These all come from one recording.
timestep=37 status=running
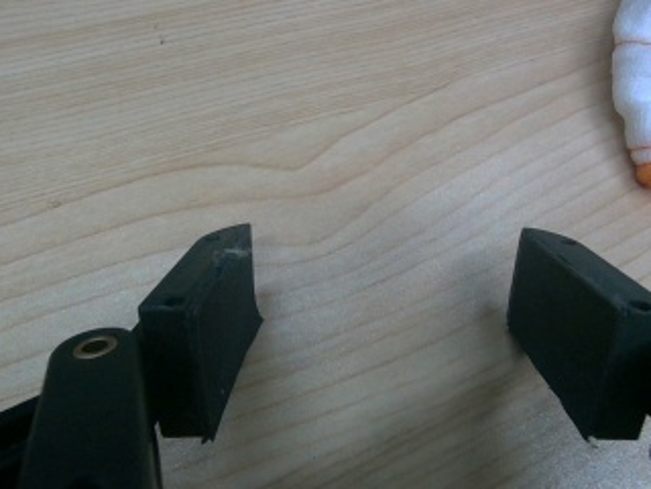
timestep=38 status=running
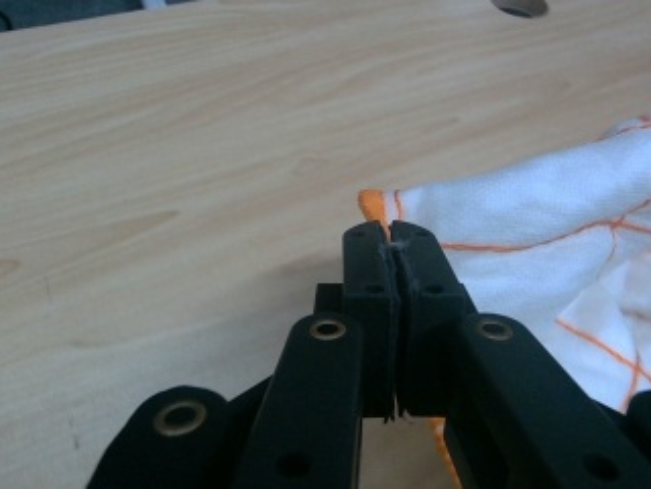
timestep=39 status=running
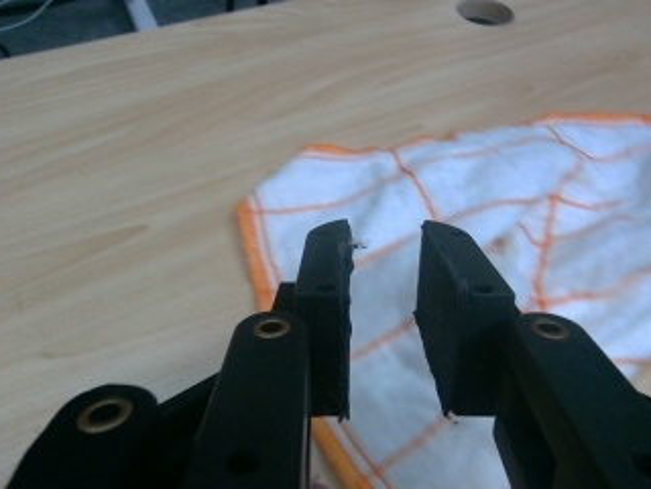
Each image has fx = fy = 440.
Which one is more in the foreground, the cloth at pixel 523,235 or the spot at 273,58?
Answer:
the cloth at pixel 523,235
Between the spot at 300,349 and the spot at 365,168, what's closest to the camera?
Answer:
the spot at 300,349
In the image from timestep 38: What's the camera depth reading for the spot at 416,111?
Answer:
27.9 centimetres
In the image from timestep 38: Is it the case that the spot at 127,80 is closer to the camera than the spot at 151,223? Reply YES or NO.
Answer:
NO
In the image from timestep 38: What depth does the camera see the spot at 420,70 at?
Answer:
30.5 centimetres
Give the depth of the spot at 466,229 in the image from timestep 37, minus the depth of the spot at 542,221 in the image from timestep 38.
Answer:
-2.6 centimetres
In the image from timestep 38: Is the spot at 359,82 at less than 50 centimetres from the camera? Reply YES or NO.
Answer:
YES
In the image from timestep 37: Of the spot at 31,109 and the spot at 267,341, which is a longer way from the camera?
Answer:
the spot at 31,109
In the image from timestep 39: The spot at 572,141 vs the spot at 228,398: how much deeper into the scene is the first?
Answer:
21.9 centimetres
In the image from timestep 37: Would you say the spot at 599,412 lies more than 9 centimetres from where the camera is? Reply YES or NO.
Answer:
NO
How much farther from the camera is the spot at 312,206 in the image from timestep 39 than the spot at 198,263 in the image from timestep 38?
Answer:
3.4 centimetres
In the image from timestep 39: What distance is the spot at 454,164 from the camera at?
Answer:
26.4 centimetres
